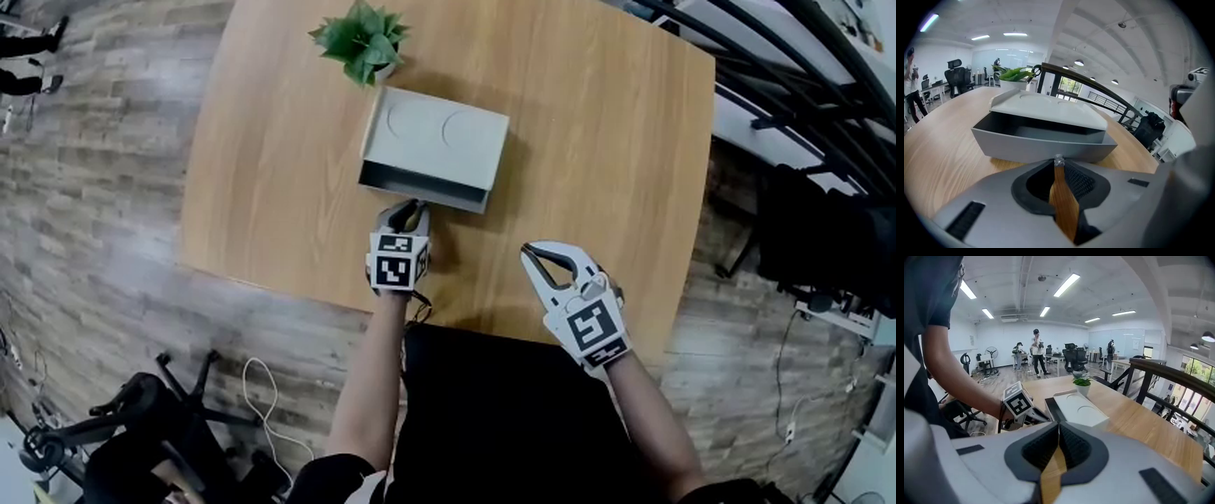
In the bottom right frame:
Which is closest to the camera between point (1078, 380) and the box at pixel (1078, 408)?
Closer: the box at pixel (1078, 408)

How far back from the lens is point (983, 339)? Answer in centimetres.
Around 370.1 cm.

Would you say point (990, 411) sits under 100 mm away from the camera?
No.

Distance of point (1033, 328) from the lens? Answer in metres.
It's 4.659 m away.

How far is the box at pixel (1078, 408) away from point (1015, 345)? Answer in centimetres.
Estimated: 549.4 cm.

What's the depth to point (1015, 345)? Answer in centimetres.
457.1 cm.

